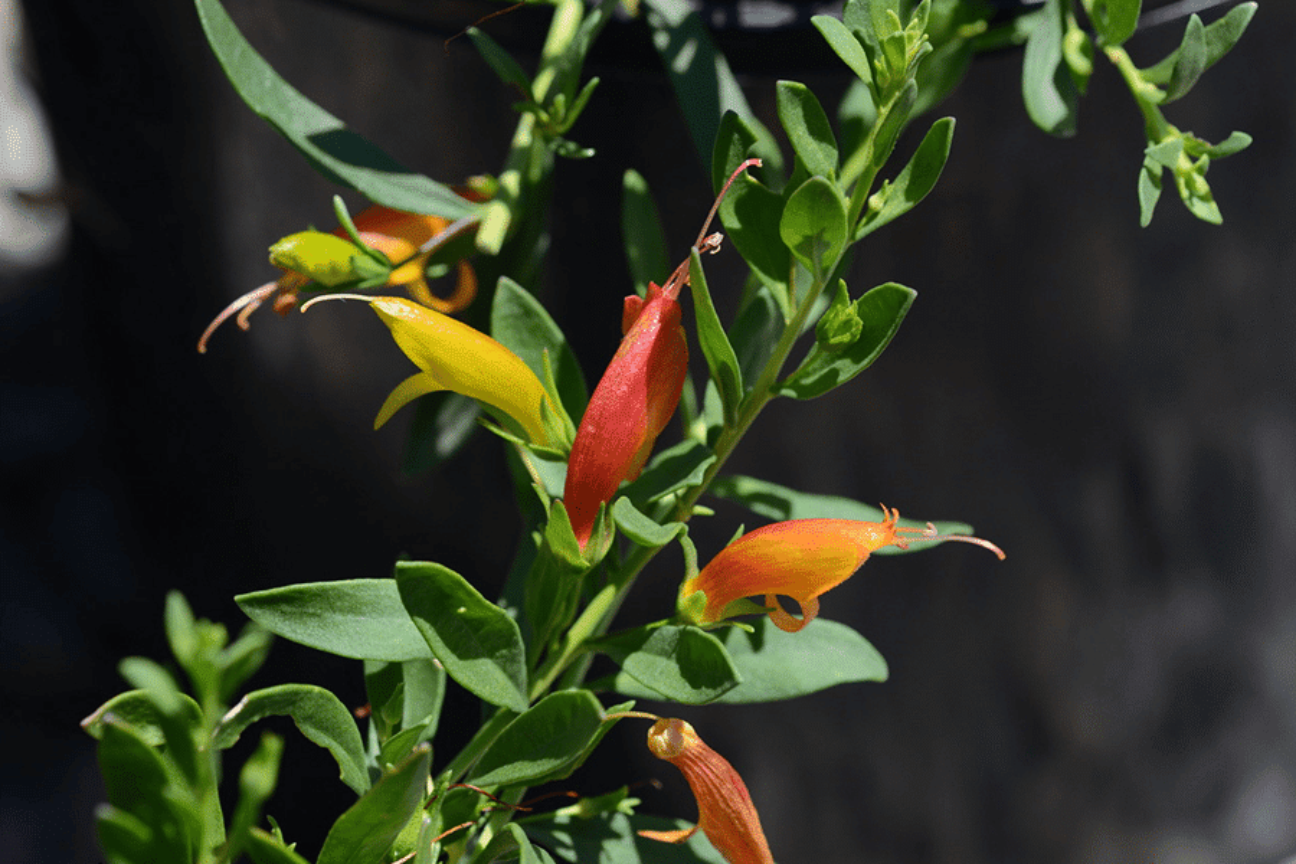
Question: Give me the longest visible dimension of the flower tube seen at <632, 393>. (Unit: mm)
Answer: close to 37mm

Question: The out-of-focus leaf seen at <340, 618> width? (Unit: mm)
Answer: Just about 7mm.

